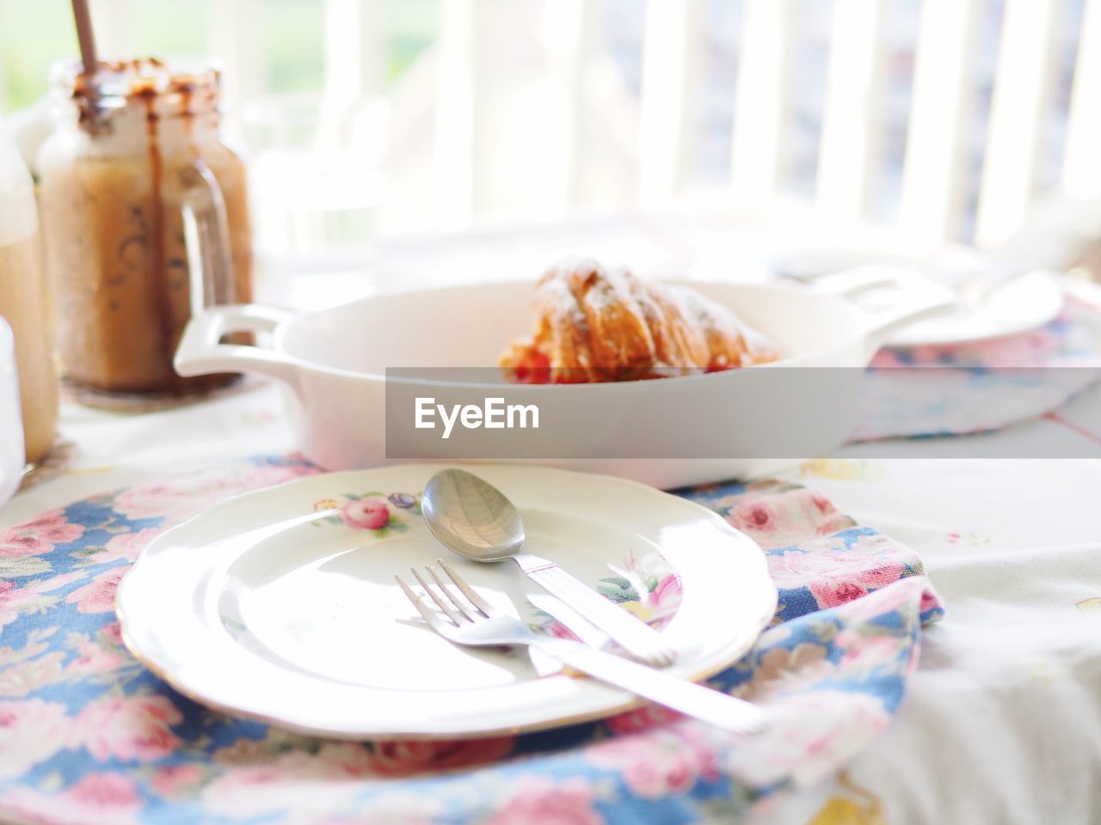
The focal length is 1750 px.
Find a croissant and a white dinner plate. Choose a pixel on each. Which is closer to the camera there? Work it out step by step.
Croissant: pixel (626, 331), depth: about 67.6 cm
White dinner plate: pixel (365, 644), depth: about 53.6 cm
Compare the depths: 53.6 < 67.6
Answer: white dinner plate
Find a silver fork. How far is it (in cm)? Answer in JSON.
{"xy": [576, 655], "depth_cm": 50.6}
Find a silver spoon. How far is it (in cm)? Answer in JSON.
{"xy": [504, 539], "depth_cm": 59.0}
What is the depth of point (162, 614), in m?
0.530
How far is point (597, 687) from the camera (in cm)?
49.5
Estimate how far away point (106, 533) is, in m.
0.630
